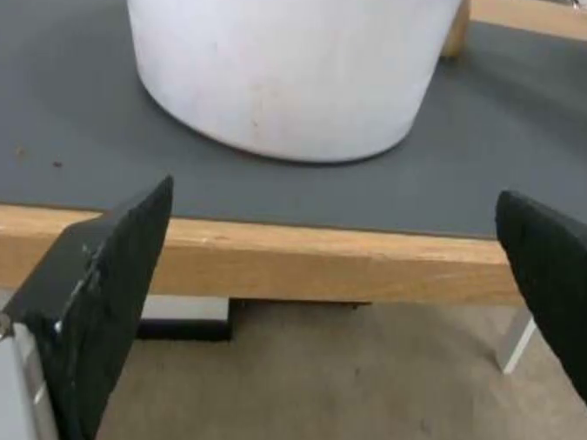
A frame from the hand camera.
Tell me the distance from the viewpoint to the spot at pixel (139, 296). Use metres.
0.108 m
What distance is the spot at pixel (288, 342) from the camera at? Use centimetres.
118.4 cm
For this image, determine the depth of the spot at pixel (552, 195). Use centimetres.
27.2 cm
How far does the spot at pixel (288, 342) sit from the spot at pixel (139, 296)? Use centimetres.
110.3 cm
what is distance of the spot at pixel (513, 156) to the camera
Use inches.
11.8 in
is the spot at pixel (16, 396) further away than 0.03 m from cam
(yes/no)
yes
